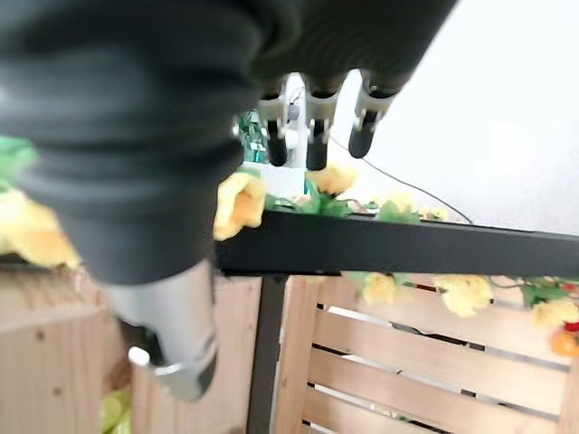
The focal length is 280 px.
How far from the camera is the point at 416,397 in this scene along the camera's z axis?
16.34 inches

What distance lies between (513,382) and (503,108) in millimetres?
747

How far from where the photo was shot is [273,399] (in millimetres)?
143

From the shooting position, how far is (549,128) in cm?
70.0

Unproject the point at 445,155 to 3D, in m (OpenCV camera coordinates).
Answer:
(0.538, -0.240, 0.910)

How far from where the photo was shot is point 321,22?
6.1cm

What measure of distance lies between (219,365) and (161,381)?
1.62 inches

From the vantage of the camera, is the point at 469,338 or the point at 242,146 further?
the point at 469,338

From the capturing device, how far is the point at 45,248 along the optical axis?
7.4 cm

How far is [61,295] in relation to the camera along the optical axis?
85mm

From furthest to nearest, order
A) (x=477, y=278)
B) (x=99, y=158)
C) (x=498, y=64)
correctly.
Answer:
(x=498, y=64), (x=477, y=278), (x=99, y=158)

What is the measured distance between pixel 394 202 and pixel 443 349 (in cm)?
34.2

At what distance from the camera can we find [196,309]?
7.0 cm

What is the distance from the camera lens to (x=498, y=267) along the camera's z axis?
175 mm

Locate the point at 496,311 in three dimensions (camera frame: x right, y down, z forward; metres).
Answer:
(0.299, 0.110, 0.388)

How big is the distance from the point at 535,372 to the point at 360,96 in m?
0.452

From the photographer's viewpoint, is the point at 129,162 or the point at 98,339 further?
the point at 98,339

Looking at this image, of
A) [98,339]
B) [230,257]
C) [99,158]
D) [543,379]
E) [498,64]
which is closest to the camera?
[99,158]

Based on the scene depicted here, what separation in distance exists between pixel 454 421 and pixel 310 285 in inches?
10.57

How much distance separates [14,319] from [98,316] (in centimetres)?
1.7

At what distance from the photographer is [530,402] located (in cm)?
36.5

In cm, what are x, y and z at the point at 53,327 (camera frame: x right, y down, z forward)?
(-5.4, 2.4, 7.0)
